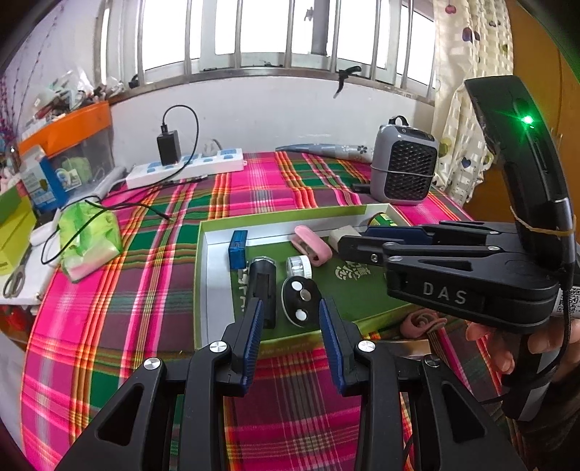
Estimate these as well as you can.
Compute the depth of the point at (370, 91) in camera coordinates. Answer in cm. A rough figure will do.
55 centimeters
Is the green-rimmed tray at (279, 216) at a shallower depth than the small white roll at (298, 267)?
no
how far is the blue box at (237, 249) from the pink case at (313, 245) in real life
Answer in cm. A rough figure will do.
8 centimeters
